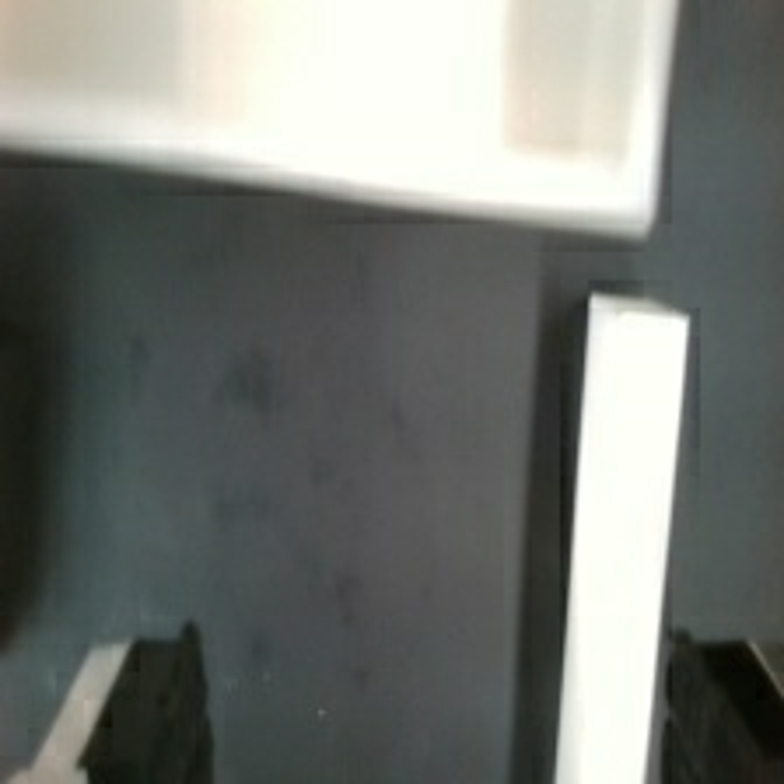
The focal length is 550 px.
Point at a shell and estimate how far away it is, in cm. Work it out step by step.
Position in the image: (624, 526)
Edges: (570, 536), (671, 544)
Apparent size = sqrt((671 - 570)**2 + (544 - 536)**2) = 101 px
Actual size ~ 3.5 cm
Distance from the camera = focal length * actual size / apparent size = 550 * 3.5 / 101 = 19.1 cm
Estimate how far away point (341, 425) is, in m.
0.209
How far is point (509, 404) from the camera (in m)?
0.207
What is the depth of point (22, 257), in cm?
20.3
